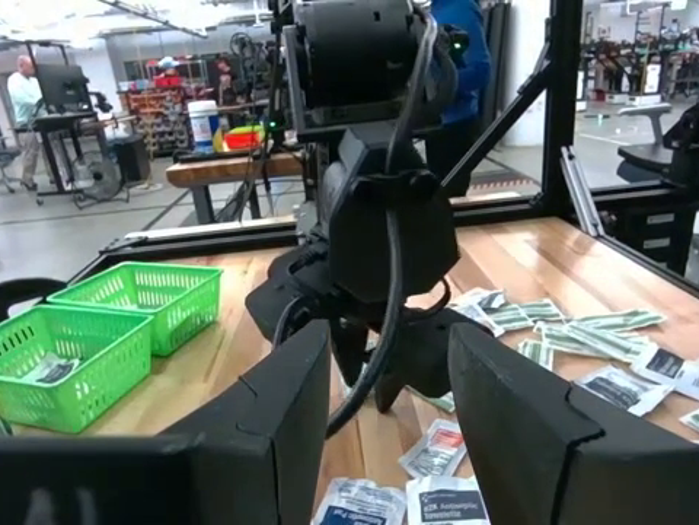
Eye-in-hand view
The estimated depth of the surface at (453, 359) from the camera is 10 cm.
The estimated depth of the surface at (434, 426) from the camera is 35 cm.
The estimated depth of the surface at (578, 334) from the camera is 43 cm.
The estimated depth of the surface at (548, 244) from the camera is 66 cm.
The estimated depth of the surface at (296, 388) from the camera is 7 cm.
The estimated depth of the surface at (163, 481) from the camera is 3 cm.
